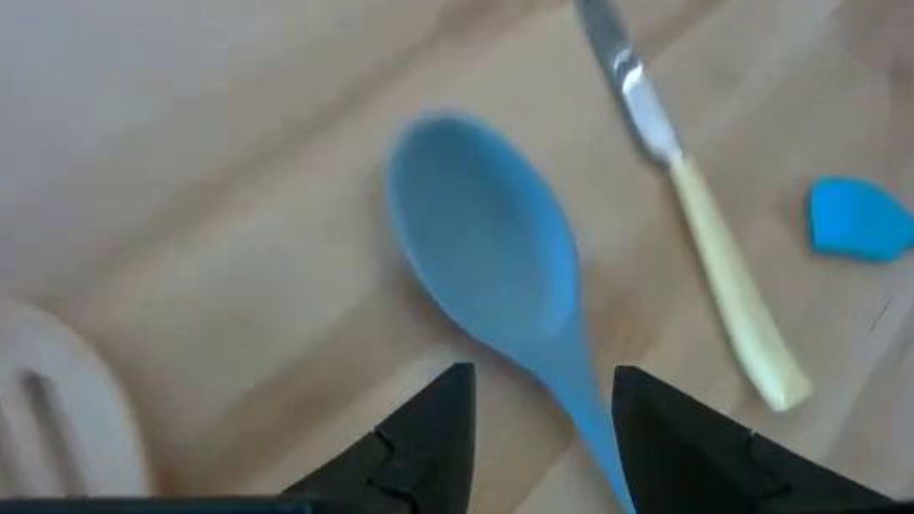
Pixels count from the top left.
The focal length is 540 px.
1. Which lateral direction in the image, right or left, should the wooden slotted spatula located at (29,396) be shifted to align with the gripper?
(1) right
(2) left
1
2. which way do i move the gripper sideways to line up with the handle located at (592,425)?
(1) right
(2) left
1
